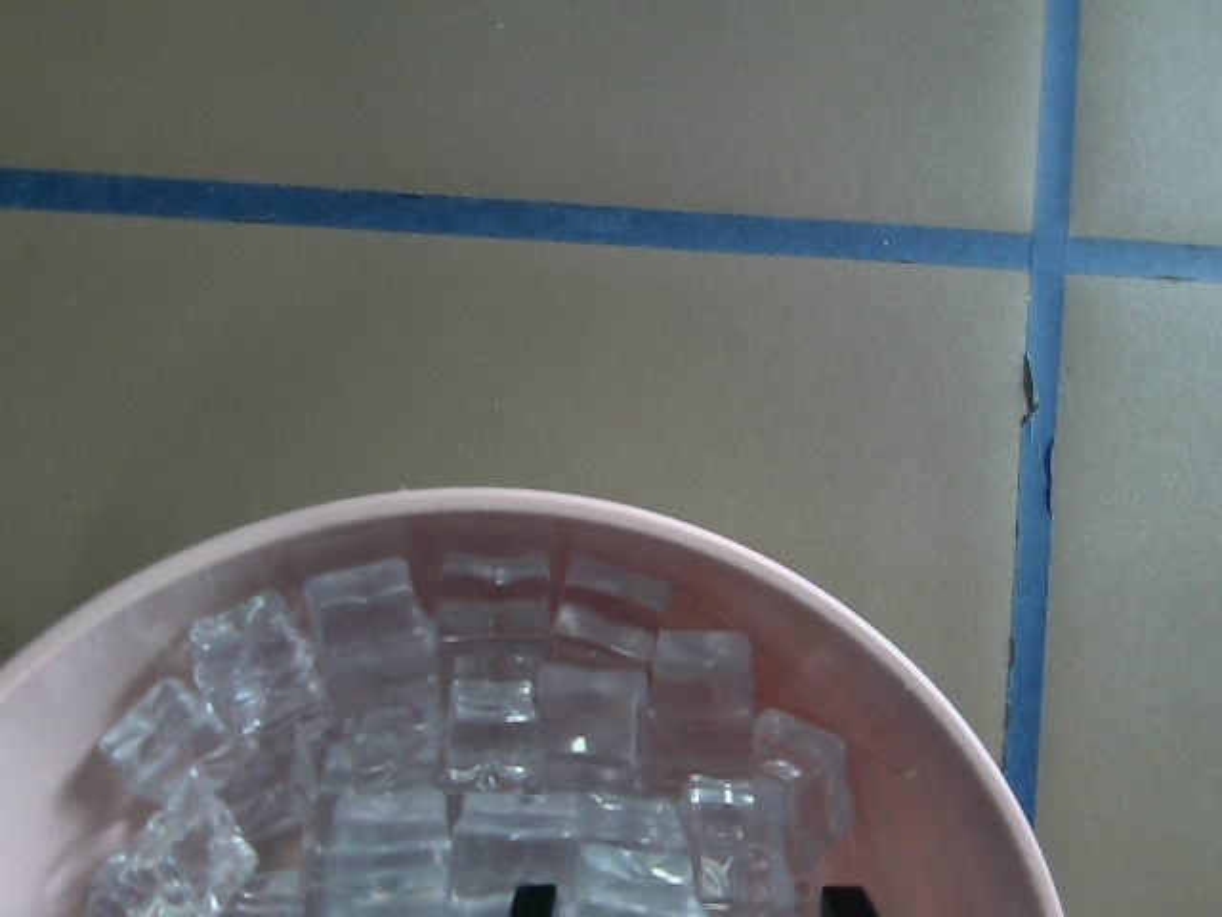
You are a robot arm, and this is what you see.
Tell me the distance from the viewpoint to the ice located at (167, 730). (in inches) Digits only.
6.8

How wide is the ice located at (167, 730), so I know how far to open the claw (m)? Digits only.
0.021

